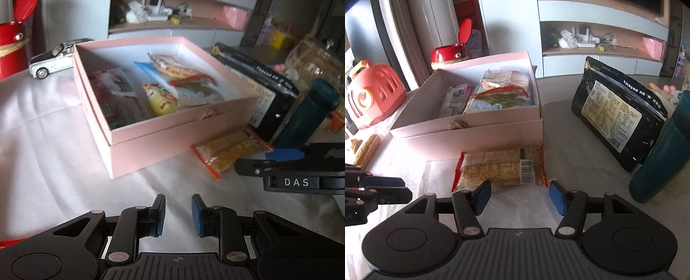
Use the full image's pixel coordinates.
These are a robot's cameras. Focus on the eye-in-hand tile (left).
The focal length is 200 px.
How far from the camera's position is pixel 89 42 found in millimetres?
259

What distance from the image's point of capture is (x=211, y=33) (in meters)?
1.855

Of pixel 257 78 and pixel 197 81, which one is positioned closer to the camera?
pixel 197 81

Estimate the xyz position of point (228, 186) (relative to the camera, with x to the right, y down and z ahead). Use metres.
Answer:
(0.063, 0.051, 0.215)

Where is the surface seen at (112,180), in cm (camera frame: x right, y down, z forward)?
(-6.1, 4.0, 19.4)

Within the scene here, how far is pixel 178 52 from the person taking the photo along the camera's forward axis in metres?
0.352

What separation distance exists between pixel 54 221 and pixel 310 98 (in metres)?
0.446

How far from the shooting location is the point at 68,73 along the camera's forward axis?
305 millimetres

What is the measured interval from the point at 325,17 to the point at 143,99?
5.453m

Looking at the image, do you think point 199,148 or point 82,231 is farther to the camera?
point 199,148

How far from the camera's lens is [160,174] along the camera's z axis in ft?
0.689

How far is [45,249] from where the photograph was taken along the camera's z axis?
5.4 centimetres

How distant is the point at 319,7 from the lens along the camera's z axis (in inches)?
115.49

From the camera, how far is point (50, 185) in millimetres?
173

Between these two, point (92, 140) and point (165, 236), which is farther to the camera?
point (92, 140)

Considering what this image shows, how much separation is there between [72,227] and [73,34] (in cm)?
140.7

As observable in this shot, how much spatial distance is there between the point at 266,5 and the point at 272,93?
2535 millimetres
